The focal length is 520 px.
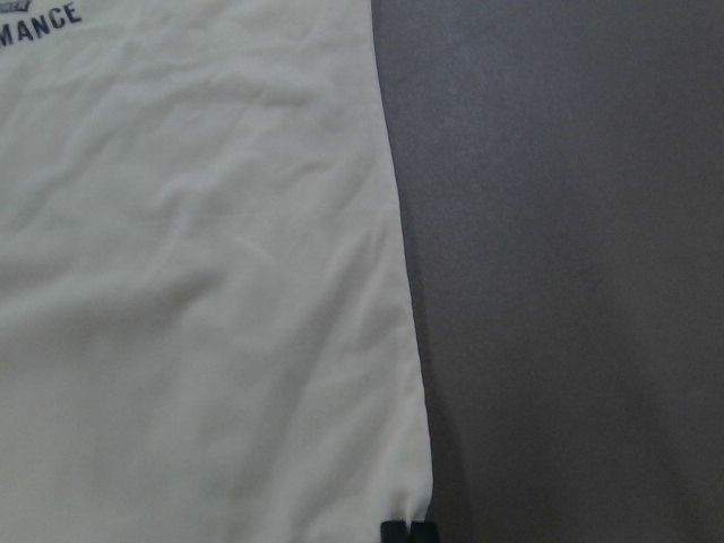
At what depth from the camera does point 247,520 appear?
0.158 metres

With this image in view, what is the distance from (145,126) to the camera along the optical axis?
20.8 cm

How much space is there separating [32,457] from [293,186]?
0.410 ft

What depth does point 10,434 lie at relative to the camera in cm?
16.6

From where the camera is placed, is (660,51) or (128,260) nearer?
(128,260)

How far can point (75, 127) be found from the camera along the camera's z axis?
20.7 cm

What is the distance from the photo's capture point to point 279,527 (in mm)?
157

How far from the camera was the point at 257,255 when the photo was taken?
18.9 centimetres

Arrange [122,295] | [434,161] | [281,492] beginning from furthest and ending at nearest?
[434,161] → [122,295] → [281,492]

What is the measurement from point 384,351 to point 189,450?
0.228 feet

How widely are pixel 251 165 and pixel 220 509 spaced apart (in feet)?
0.399

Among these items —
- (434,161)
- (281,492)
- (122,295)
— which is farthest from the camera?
(434,161)

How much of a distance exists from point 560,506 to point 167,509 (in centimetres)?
12.1

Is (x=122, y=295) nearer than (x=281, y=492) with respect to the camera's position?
No

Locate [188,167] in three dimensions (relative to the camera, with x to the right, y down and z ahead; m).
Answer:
(-0.068, -0.039, 0.202)

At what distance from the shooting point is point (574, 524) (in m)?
0.160

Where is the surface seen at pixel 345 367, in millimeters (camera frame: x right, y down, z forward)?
(-6, 33, 175)

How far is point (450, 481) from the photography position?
0.539 ft

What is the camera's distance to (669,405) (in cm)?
17.3

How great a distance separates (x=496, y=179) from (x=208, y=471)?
14.5cm

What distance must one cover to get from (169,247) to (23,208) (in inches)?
2.30

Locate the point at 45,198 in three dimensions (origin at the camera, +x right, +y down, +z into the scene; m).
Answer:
(-0.119, -0.027, 0.196)

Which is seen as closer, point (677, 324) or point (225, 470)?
point (225, 470)
